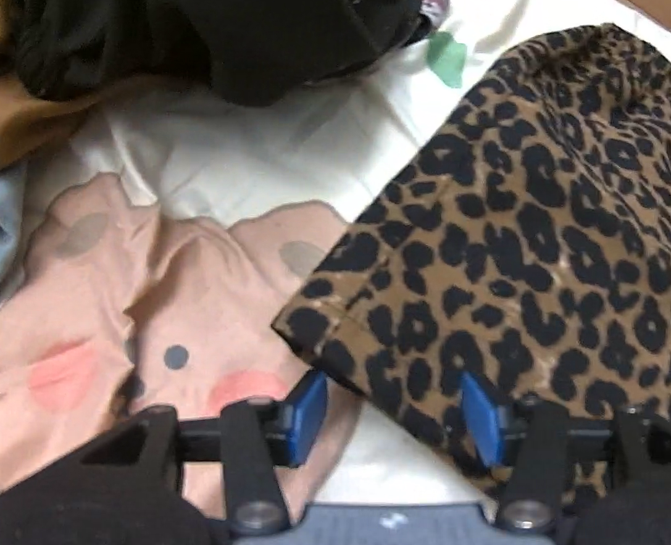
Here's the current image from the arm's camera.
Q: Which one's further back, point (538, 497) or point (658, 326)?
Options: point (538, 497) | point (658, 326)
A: point (658, 326)
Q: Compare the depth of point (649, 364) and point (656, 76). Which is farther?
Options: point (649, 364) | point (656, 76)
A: point (656, 76)
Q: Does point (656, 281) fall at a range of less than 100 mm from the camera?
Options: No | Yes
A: No
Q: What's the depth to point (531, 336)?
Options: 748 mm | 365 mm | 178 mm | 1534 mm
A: 178 mm
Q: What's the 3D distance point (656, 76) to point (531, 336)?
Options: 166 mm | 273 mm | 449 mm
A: 273 mm
